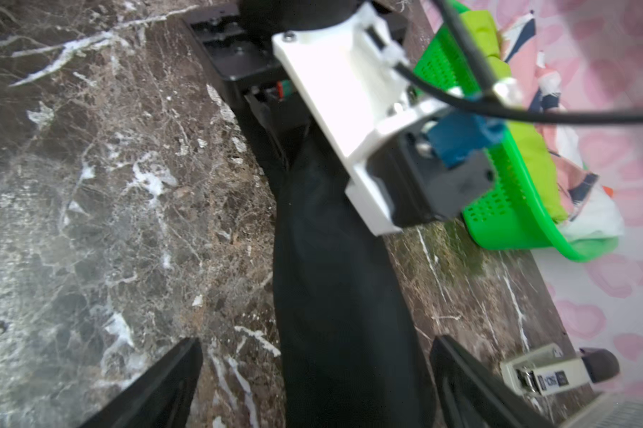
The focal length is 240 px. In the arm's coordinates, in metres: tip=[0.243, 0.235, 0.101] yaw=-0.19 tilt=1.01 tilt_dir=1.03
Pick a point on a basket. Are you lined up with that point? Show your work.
Basket: at (507, 219)
Where the gripper would land if it went straight down: (250, 345)
Error right in the image ≈ 0.277 m
Error up in the image ≈ 0.130 m
Image right, in the arm's axes = (cos(yaw), sin(yaw)) = (cos(-0.19), sin(-0.19)) = (0.982, -0.189)
Image up, in the arm's axes = (-sin(yaw), cos(yaw)) = (0.189, 0.982)
Move = error right × image right + error up × image up = 0.277 × (0.982, -0.189) + 0.130 × (0.189, 0.982) = (0.297, 0.075) m
Target = tip + move = (0.243, 0.235) + (0.297, 0.075) = (0.540, 0.310) m
Distance to move = √(0.297² + 0.075²) = 0.306 m
Lined up (within 0.02 m)? 0.306 ≥ 0.02, so no
